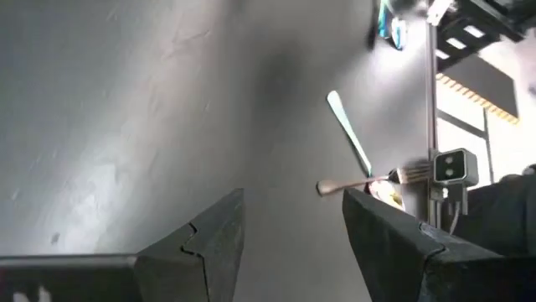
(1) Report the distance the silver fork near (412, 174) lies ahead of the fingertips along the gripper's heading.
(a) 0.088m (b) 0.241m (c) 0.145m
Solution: (b)
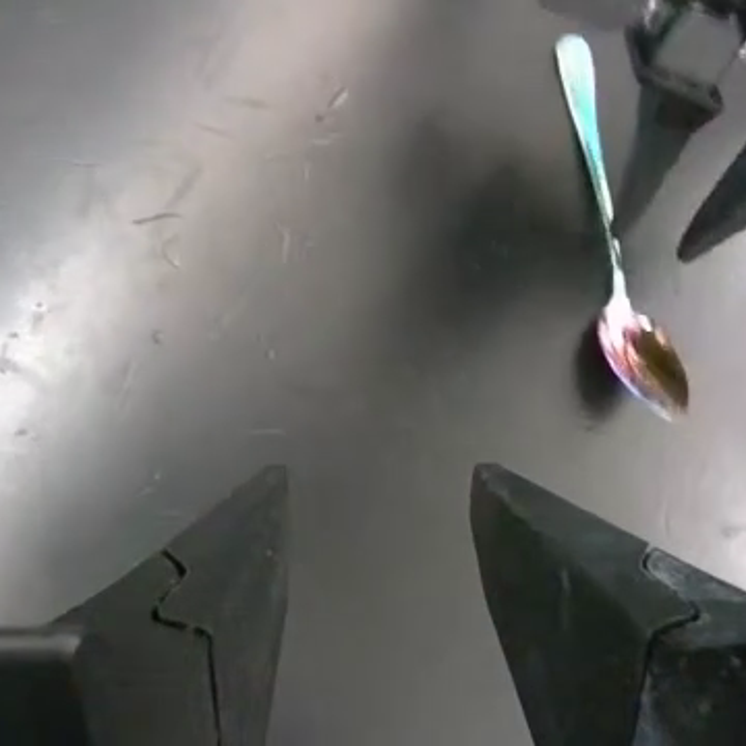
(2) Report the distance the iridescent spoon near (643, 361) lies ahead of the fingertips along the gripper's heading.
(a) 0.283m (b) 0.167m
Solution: (b)
